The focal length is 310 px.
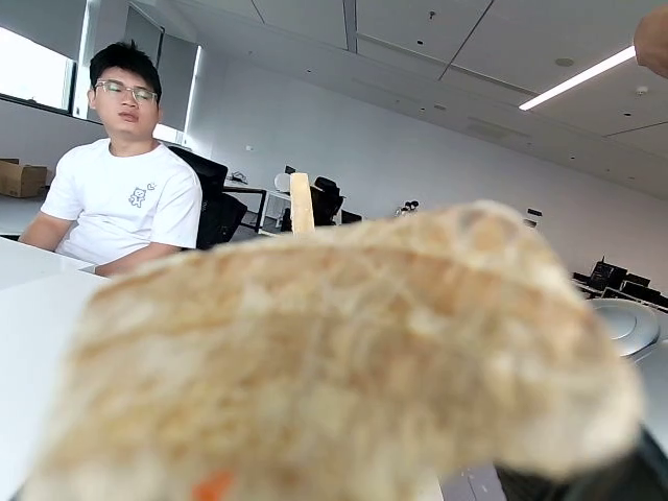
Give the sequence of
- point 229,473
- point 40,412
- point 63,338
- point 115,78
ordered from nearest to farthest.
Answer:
point 229,473
point 40,412
point 63,338
point 115,78

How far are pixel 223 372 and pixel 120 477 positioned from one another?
0.093 feet

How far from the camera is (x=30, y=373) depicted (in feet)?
1.363

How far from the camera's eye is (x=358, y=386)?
0.256 feet

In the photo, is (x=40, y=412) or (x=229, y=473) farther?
(x=40, y=412)

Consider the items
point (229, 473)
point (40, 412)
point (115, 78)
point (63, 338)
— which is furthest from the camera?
point (115, 78)

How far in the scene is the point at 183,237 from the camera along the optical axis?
3.512 feet

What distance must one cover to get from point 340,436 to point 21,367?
22.04 inches

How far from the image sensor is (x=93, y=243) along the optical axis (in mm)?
1038

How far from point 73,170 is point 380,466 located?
1344mm

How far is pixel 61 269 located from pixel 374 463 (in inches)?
34.93

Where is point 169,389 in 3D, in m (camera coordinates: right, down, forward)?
(-0.043, 0.029, 0.077)

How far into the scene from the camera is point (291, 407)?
75 mm

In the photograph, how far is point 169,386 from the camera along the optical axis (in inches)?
3.06

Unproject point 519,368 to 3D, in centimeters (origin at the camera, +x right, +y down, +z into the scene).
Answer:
(4.4, 2.5, 8.1)

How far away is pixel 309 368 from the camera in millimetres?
80

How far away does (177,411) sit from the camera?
74mm

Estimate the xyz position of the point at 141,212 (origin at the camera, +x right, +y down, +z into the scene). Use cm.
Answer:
(-65.8, -19.1, 102.4)

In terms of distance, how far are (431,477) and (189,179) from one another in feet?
3.943

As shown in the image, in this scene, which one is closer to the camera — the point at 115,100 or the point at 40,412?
the point at 40,412

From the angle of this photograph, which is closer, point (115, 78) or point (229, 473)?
point (229, 473)

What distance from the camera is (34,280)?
62.2cm
